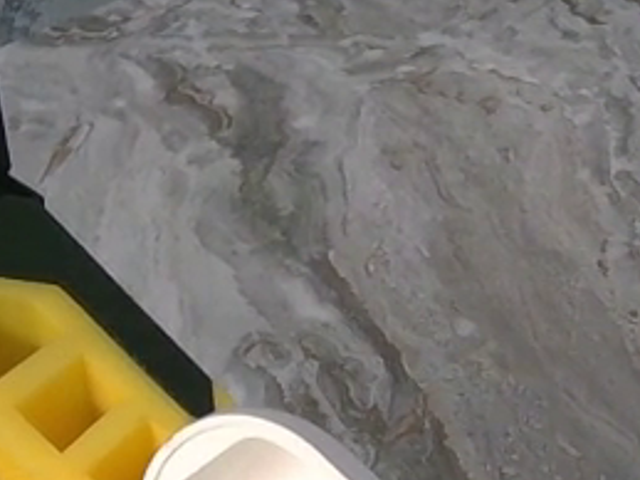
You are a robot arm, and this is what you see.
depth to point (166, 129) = 59.5 centimeters.
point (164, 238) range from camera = 53.5 centimeters.
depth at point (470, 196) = 53.4 centimeters.
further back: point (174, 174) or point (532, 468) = Point (174, 174).
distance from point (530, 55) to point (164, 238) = 25.5 centimeters.
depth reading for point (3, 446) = 11.4 centimeters.
